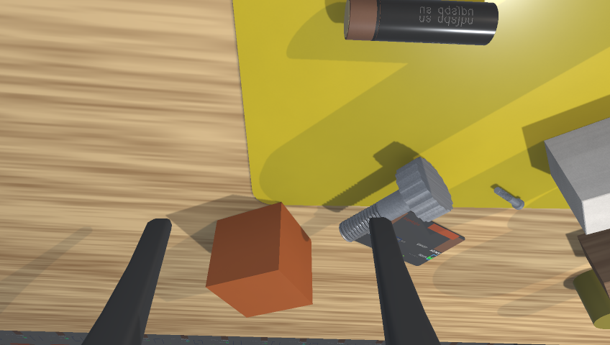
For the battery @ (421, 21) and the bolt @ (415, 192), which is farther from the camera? the bolt
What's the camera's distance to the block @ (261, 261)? about 0.259m
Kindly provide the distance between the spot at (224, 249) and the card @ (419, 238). about 0.157m
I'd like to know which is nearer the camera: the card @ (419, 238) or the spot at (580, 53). the spot at (580, 53)
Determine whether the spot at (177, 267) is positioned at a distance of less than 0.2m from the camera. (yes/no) no
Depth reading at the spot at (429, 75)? about 0.210m
